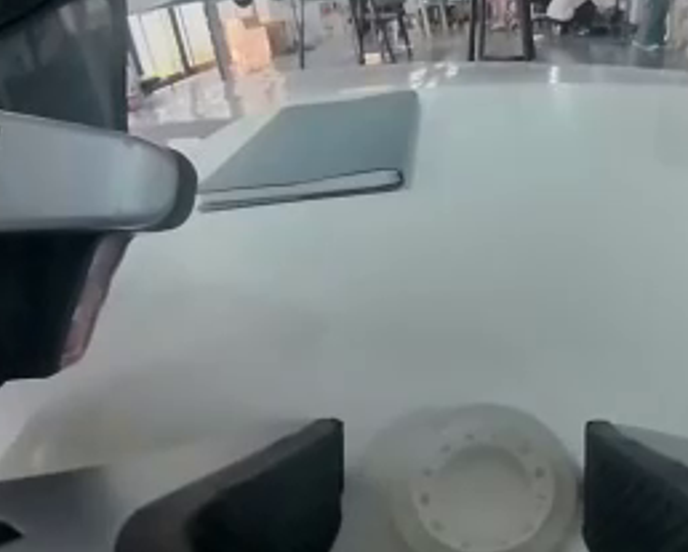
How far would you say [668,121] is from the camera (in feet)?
0.879

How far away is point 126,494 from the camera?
0.441ft

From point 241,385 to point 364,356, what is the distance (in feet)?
0.165

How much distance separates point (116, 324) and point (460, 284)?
185mm

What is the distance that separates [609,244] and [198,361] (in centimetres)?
20.0

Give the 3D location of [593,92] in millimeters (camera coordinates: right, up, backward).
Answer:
(268, 203, -357)

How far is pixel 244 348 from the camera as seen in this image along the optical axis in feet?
0.596

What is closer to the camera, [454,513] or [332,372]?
[454,513]

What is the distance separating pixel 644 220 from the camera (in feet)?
0.578

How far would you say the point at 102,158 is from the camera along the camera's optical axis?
0.357 feet

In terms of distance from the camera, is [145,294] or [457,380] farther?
[145,294]

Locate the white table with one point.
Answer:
(668, 289)

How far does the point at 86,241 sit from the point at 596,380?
186 mm

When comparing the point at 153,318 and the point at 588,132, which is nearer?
the point at 153,318

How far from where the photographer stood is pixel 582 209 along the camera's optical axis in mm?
197

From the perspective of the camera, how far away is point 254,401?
156 mm

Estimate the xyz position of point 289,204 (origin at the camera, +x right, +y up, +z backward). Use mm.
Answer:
(-38, 48, -278)

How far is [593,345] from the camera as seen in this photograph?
0.130 metres
